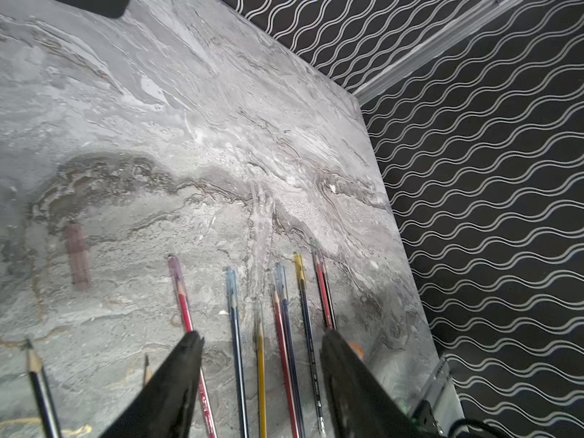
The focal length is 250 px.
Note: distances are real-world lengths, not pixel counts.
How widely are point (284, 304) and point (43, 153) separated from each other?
0.890ft

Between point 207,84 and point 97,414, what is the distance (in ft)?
1.107

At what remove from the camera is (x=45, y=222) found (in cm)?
15.8

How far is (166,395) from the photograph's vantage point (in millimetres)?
63

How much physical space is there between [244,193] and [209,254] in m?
0.093

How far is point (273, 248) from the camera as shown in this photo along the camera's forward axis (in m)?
0.329

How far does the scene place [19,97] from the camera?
0.162 m

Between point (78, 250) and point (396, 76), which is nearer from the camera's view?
point (78, 250)

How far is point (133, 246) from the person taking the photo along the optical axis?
7.83 inches

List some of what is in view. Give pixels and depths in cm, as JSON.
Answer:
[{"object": "loose reddish cover", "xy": [78, 257], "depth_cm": 16.9}]

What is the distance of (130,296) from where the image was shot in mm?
189

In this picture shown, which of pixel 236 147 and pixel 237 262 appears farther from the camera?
pixel 236 147

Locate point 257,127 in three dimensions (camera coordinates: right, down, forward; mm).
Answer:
(-55, -133, 370)

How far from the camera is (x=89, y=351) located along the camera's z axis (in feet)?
0.532

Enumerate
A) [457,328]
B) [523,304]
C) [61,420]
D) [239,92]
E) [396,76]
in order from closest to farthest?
[61,420]
[239,92]
[523,304]
[457,328]
[396,76]

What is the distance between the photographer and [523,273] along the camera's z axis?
0.586m

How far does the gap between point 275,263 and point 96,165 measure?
21.8 cm

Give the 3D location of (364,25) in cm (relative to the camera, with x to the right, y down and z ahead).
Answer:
(16.9, -42.8, 58.1)
